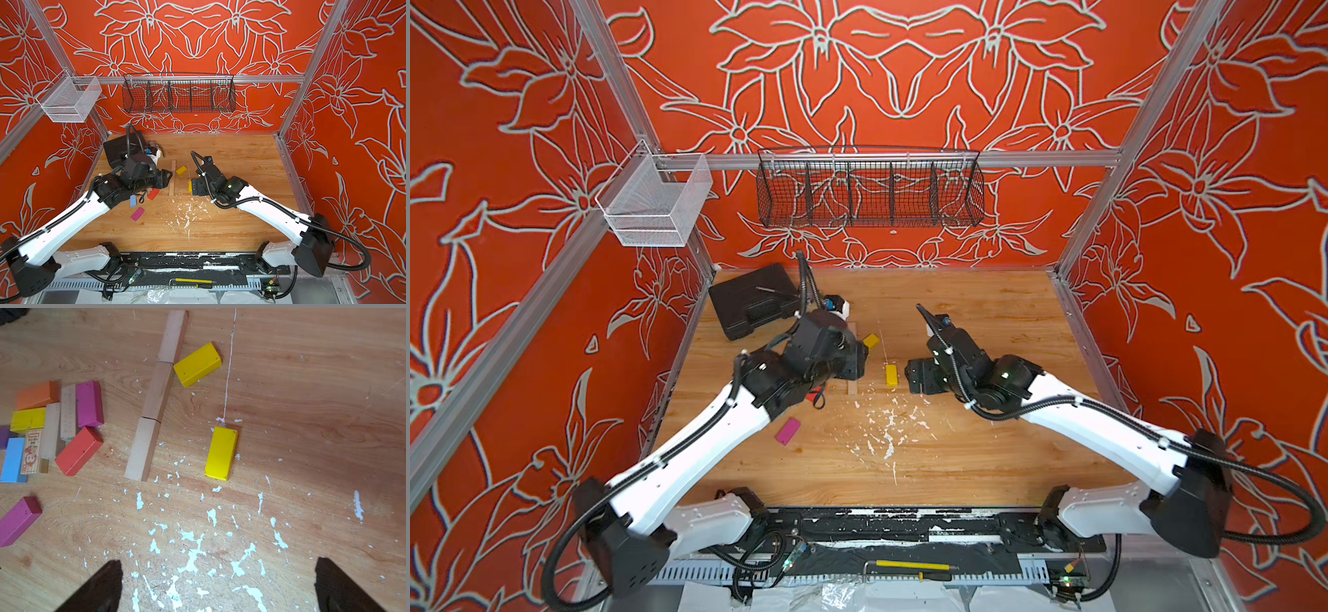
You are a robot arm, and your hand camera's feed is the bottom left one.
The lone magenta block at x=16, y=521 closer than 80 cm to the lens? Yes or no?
Yes.
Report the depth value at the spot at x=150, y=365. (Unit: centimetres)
Close to 32.1 cm.
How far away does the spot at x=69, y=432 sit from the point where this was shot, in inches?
Estimated at 12.6 in.
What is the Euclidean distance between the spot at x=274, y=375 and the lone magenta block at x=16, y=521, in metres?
Roughly 0.386 m.
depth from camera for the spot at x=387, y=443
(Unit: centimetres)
Maybe 22.7 cm.
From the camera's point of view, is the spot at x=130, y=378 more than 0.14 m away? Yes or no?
Yes.
